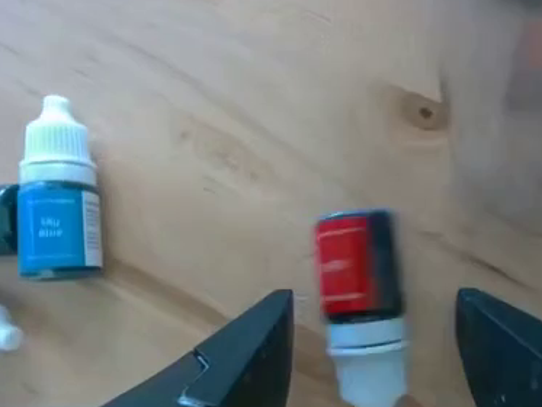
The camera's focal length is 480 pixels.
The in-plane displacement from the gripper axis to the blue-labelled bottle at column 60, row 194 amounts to 7 centimeters to the left and 3 centimeters up.
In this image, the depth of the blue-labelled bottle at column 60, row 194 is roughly 11 centimeters.
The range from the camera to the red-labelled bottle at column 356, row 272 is 10 centimeters.
